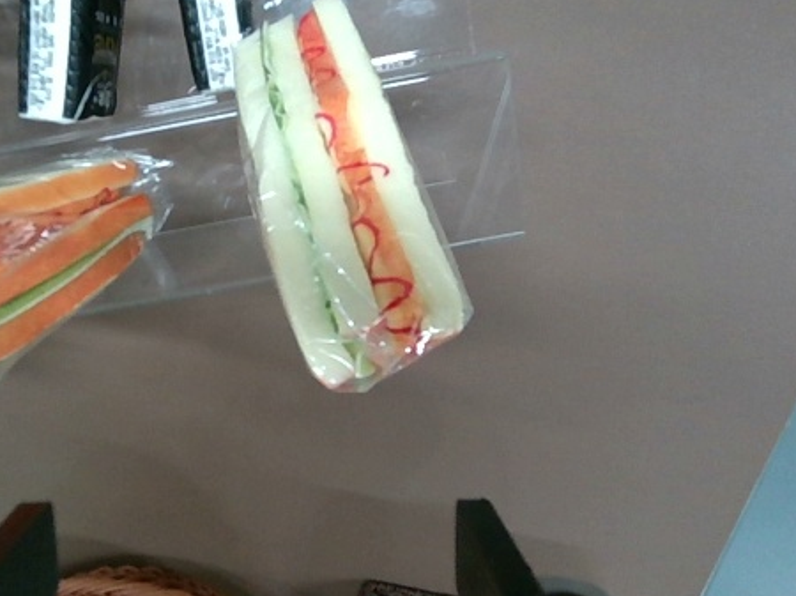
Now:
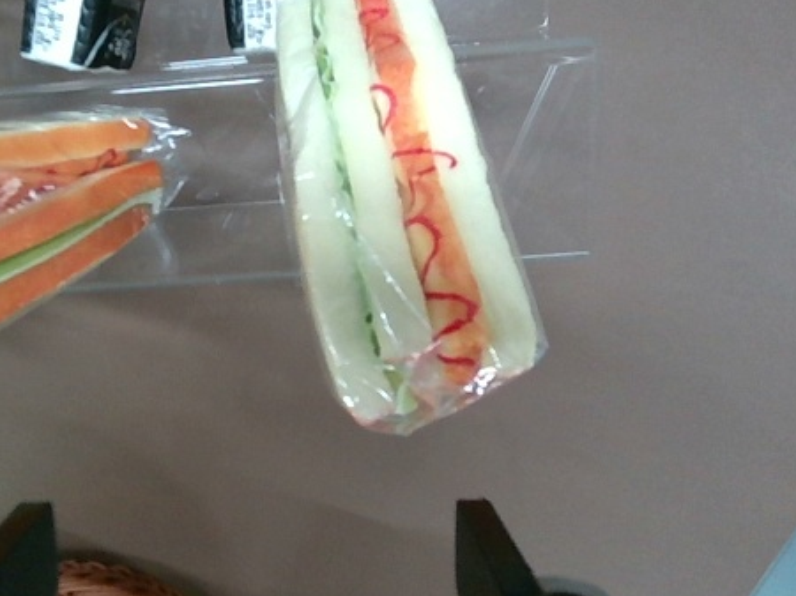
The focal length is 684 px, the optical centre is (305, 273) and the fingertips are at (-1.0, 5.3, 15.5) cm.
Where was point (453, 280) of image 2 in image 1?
[392, 266]
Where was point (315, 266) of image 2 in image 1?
[282, 267]
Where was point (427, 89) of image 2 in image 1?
[360, 112]
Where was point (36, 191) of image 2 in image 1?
[48, 231]
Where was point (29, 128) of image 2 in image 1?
[36, 179]
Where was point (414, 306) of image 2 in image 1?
[362, 291]
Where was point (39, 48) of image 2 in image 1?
[34, 108]
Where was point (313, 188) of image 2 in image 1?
[275, 204]
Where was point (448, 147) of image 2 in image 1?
[381, 159]
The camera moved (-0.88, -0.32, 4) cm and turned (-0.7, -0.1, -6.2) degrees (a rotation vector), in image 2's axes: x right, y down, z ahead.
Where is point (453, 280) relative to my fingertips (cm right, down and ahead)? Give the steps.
Match in image 1: (392, 266)
Lens distortion: small
Corrected for the turn = (392, 266) rotated by (0.7, 0.1, 6.2) degrees = (394, 267)
Shift in x = 394 - 453 = -59 px
Pixels from centre = 394 - 305 = 89 px
Depth = (focal length * move right - pixels from centre * move ahead) / shift = (684 * (-0.88) - 89 * 4) / (-59) = (-601.92 - 356) / (-59) = -957.92 / (-59) = 16.2 cm
Right of the camera = (x - centre x) * depth / focal length = (453 - 305) * 16.2 / 684 = 3.5 cm
Down from the camera = (y - centre y) * depth / focal length = (280 - 273) * 16.2 / 684 = 0.2 cm
Offset = (right, down, depth) - fingertips = (3.5, 0.2, 16.2) - (-1.0, 5.3, 15.5) = (4.5, -5.1, 0.7) cm
Would closing now pinch that exact spot? no
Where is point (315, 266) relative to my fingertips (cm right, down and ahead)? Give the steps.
Match in image 1: (282, 267)
Lens distortion: small
Corrected for the turn = (282, 267) rotated by (0.7, 0.1, 6.2) degrees = (284, 256)
Shift in x = 284 - 315 = -31 px
Pixels from centre = 284 - 305 = -21 px
Depth = (focal length * move right - pixels from centre * move ahead) / shift = (684 * (-0.88) - (-21) * 4) / (-31) = (-601.92 - (-84)) / (-31) = -517.92 / (-31) = 16.7 cm
Right of the camera = (x - centre x) * depth / focal length = (315 - 305) * 16.7 / 684 = 0.2 cm
Down from the camera = (y - centre y) * depth / focal length = (266 - 273) * 16.7 / 684 = -0.2 cm
Offset = (right, down, depth) - fingertips = (0.2, -0.2, 16.7) - (-1.0, 5.3, 15.5) = (1.2, -5.5, 1.2) cm
Would closing now pinch that exact spot? no
